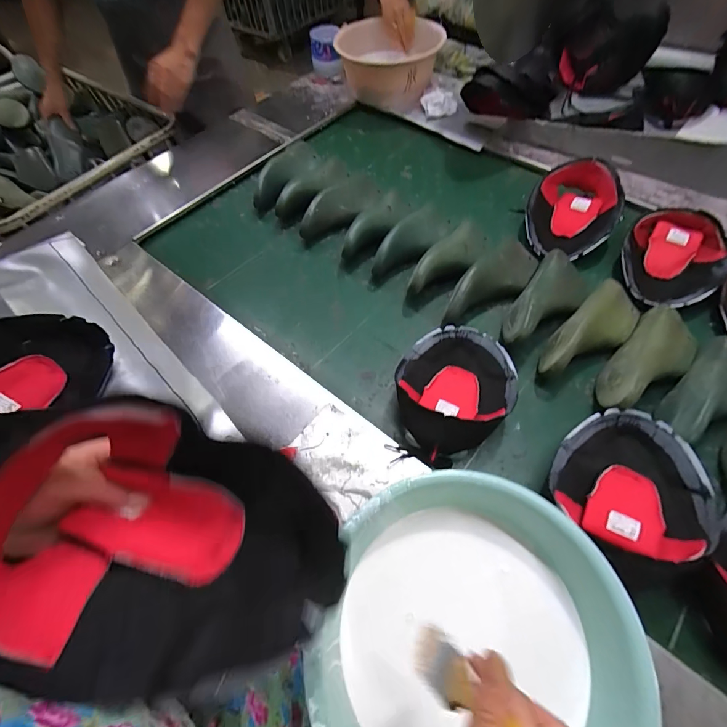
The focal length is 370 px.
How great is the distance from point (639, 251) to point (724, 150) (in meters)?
0.338

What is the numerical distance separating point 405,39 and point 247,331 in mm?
1059

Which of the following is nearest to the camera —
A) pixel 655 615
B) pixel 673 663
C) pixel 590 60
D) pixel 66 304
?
pixel 673 663

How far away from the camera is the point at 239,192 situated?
904 mm

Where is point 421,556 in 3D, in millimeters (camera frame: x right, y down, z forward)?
(69, 232, 450)

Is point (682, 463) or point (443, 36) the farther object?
point (443, 36)

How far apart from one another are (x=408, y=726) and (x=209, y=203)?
997mm

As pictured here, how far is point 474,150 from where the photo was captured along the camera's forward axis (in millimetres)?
978

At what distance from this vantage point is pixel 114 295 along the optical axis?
729 mm

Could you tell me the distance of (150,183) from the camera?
3.203 ft

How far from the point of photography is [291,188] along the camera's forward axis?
851mm

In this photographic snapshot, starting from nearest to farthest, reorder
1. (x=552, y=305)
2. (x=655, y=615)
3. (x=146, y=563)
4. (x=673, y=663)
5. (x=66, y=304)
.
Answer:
(x=146, y=563), (x=673, y=663), (x=655, y=615), (x=552, y=305), (x=66, y=304)

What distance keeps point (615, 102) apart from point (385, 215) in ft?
2.542

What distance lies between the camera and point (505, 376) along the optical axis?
609 millimetres

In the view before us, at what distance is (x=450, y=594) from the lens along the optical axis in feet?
1.424

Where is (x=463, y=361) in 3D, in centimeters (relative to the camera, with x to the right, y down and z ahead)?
(17.2, -0.4, 64.5)

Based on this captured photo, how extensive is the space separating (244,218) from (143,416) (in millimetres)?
748

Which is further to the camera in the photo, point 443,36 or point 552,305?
point 443,36

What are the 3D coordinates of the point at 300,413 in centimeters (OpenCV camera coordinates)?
(-10.0, 8.0, 59.8)

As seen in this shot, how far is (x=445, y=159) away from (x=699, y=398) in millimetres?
789

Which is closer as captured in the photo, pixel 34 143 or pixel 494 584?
pixel 494 584

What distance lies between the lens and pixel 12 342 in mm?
564

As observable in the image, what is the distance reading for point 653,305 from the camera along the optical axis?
2.235 ft
